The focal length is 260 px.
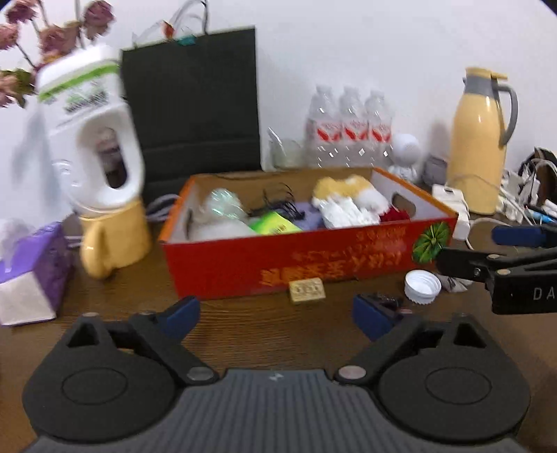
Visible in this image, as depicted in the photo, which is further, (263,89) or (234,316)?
(263,89)

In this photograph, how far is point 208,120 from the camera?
39.7cm

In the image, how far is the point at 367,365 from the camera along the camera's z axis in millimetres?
62

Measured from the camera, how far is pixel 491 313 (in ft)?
0.660

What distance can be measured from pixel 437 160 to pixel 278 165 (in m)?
0.411

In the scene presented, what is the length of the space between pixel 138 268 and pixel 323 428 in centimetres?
31.8

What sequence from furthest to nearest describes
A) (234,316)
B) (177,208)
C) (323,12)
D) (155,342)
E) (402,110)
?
(402,110) > (323,12) > (177,208) > (234,316) > (155,342)

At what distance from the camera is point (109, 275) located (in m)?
0.284

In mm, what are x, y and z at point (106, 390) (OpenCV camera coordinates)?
(-41, 38, 44)

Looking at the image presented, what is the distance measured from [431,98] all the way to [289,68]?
0.378m

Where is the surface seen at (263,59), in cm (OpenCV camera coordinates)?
(-2.8, -35.9, 44.8)

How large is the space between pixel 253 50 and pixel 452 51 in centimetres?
56.1

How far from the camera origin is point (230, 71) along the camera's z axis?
36.3cm

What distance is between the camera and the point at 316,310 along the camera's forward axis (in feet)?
0.773

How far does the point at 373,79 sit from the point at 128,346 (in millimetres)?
632

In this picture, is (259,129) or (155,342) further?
(259,129)

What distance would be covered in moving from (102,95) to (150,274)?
0.222 meters

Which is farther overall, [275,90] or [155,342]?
[275,90]

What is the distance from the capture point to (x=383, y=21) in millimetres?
416

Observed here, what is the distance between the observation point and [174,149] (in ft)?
1.348

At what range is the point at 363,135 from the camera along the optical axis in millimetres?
498

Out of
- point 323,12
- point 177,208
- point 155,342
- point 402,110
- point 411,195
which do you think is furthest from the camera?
point 402,110

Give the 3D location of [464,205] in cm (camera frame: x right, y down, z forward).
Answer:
(33.4, -5.1, 37.5)
